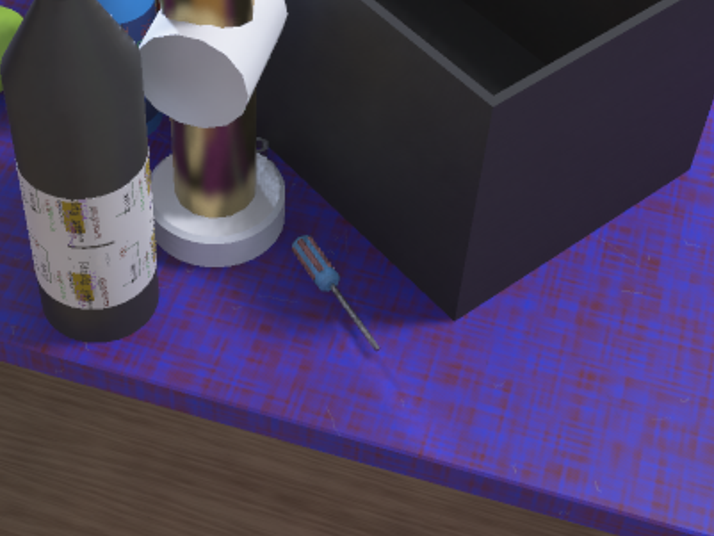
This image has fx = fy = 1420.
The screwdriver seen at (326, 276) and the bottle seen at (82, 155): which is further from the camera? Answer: Given the screwdriver seen at (326, 276) and the bottle seen at (82, 155), the farther one from the lens is the screwdriver.
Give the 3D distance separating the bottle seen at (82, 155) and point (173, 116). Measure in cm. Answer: A straight line from the bottle seen at (82, 155) to point (173, 116) would be 10.9 centimetres long.
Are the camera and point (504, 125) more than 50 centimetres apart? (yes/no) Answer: Yes
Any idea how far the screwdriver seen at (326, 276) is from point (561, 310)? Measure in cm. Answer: The vector from the screwdriver seen at (326, 276) to point (561, 310) has a length of 17.8 centimetres.
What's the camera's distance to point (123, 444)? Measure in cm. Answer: The photo places point (123, 444) at a depth of 204.2 centimetres.
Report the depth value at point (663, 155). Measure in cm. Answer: Looking through the camera, point (663, 155) is about 111.6 centimetres away.
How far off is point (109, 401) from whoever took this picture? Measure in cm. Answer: In this image, the depth of point (109, 401) is roughly 208.7 centimetres.
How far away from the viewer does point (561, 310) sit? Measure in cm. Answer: Looking through the camera, point (561, 310) is about 106.9 centimetres away.
